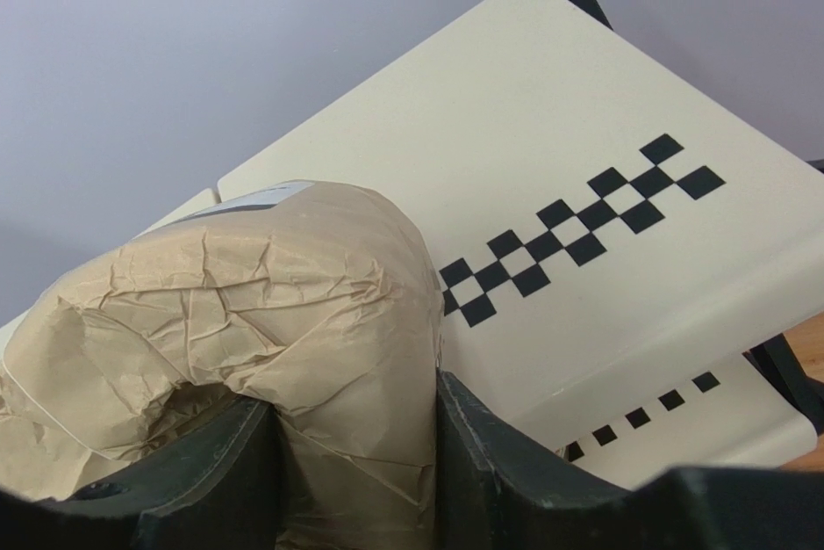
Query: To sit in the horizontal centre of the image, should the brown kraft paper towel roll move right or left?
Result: right
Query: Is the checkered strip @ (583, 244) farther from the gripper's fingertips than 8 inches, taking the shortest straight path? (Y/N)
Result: N.
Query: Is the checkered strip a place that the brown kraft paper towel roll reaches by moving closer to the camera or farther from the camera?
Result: farther
